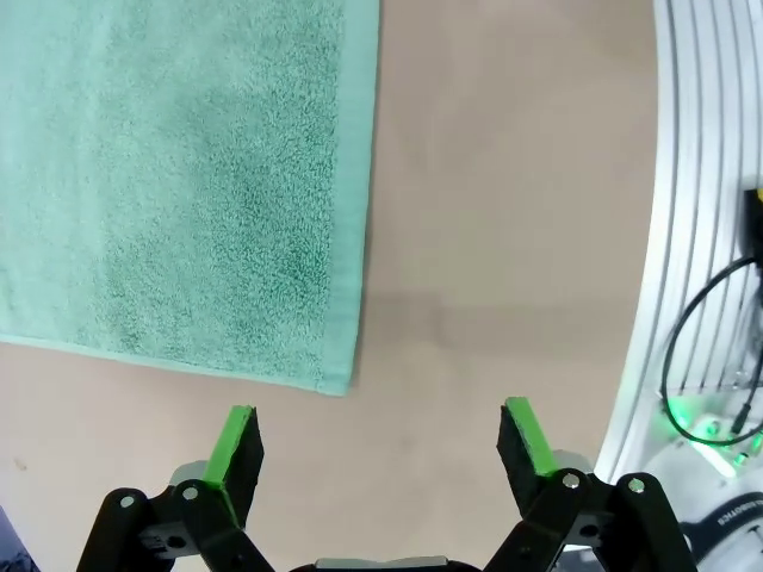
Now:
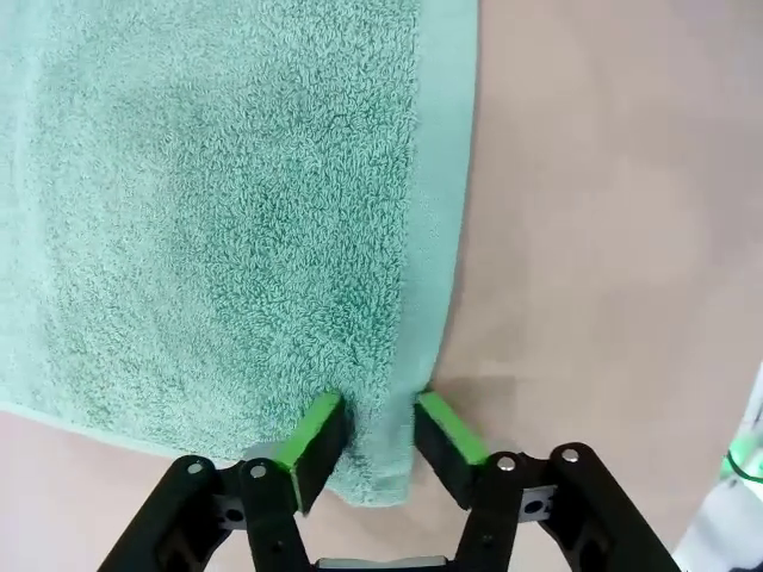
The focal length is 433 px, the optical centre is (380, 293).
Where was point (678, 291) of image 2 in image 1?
[531, 249]
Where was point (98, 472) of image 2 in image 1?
[123, 390]
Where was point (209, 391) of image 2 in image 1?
[208, 317]
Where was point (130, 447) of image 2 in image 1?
[150, 365]
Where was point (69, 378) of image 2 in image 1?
[109, 315]
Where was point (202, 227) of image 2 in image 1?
[209, 208]
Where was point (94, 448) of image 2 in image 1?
[123, 370]
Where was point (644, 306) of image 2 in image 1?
[501, 259]
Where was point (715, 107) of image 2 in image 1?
[558, 115]
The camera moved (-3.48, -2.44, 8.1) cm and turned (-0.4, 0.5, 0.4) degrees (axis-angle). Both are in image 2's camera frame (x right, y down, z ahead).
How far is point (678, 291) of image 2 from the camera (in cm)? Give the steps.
Match in image 1: (531, 249)
Lens distortion: too large to triangulate
Estimated depth: about 13.4 cm
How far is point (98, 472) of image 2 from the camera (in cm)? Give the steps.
Match in image 1: (123, 390)
Lens distortion: too large to triangulate
Estimated depth: about 17.3 cm
